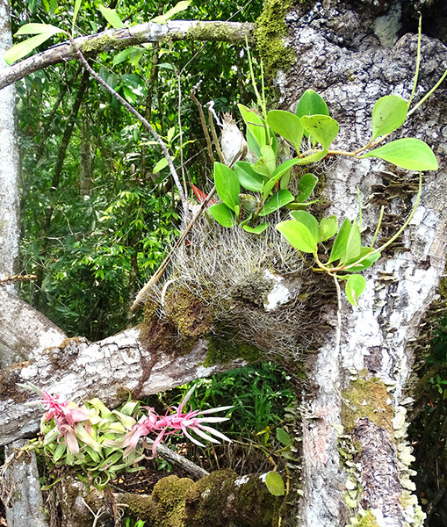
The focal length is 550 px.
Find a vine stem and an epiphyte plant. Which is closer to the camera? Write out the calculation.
Vine stem: pixel (140, 119), depth ~ 78.4 cm
Epiphyte plant: pixel (307, 151), depth ~ 68.0 cm
Compare the depths: 68.0 < 78.4
Closer to the camera: epiphyte plant
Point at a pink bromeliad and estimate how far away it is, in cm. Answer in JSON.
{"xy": [173, 426], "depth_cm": 66.2}
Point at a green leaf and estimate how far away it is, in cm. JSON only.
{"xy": [407, 155], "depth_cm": 60.5}
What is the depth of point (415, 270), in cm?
74.2
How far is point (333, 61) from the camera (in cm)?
75.0
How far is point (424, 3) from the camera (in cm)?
77.0
